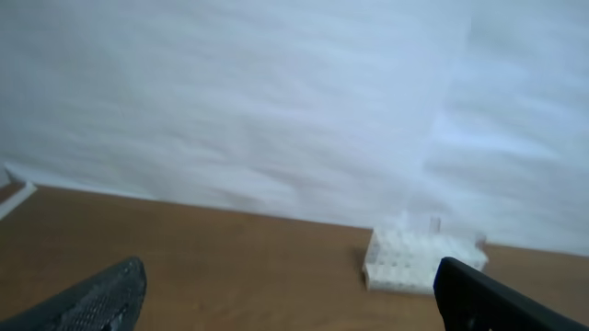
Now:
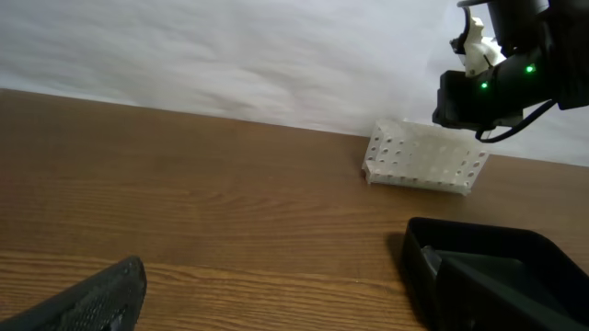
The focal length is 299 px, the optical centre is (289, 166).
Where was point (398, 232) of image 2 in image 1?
out of view
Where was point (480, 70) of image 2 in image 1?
moved
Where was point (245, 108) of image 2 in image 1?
[252, 202]
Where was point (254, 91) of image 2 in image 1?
[261, 188]
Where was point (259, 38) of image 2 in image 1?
[267, 144]
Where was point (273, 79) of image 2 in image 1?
[279, 178]
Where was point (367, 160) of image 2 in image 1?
[367, 264]
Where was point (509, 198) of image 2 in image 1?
hidden
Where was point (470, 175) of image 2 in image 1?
hidden
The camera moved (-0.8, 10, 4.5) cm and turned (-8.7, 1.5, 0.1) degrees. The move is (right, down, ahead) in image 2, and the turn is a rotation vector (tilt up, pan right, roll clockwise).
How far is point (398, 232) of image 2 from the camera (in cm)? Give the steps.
In image 1: out of view, so can't triangulate
Estimated depth ≈ 39.2 cm
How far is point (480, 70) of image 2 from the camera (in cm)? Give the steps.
In image 1: it moved, so can't triangulate
Estimated depth ≈ 36.0 cm
